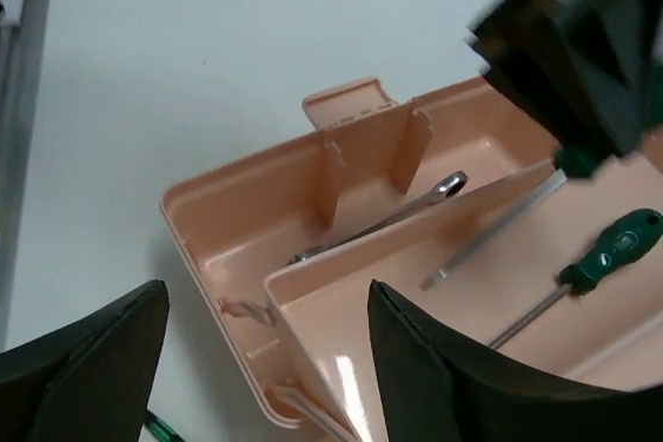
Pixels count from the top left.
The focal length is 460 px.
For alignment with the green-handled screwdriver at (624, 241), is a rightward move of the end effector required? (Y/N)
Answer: Y
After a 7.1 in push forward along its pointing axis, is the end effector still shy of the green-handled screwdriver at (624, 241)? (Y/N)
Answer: N
